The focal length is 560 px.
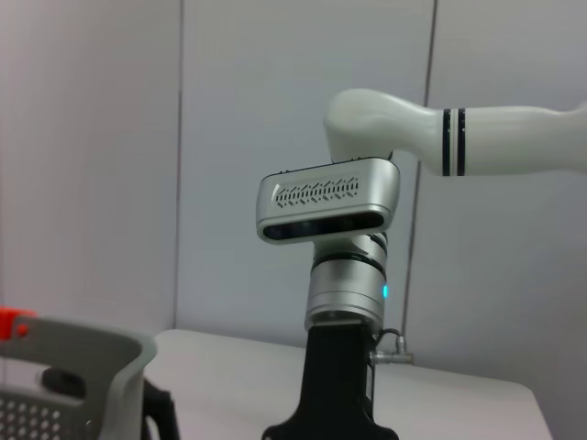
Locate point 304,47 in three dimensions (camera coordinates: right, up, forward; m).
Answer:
(0.025, 0.262, 0.831)

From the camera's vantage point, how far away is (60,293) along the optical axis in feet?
2.166

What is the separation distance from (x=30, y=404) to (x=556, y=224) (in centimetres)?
69.9

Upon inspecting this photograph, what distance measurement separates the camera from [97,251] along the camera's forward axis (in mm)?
721

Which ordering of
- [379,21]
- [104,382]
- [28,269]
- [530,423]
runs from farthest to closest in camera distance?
[379,21]
[530,423]
[28,269]
[104,382]

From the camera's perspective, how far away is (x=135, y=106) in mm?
772

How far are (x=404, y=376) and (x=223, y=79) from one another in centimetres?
52.1

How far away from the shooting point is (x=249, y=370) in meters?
0.791

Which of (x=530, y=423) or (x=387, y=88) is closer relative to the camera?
(x=530, y=423)

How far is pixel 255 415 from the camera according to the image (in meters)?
0.670

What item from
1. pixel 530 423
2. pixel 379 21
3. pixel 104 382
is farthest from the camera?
pixel 379 21

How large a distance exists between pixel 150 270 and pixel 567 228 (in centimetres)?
61.0

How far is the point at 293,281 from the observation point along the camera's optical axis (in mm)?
888

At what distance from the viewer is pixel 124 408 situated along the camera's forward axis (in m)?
0.331

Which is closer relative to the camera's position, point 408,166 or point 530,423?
point 530,423

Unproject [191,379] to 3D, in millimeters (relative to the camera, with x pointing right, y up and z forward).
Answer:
(-129, -210, 753)

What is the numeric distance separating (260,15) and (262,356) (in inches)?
20.10

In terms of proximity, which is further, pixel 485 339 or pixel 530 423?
pixel 485 339

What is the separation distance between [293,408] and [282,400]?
0.024 m

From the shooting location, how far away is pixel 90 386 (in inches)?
16.05

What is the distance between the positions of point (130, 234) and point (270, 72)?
1.038 ft

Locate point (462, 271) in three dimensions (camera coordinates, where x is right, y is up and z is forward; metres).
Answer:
(0.260, -0.071, 0.833)

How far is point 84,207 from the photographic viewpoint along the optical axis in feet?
2.256
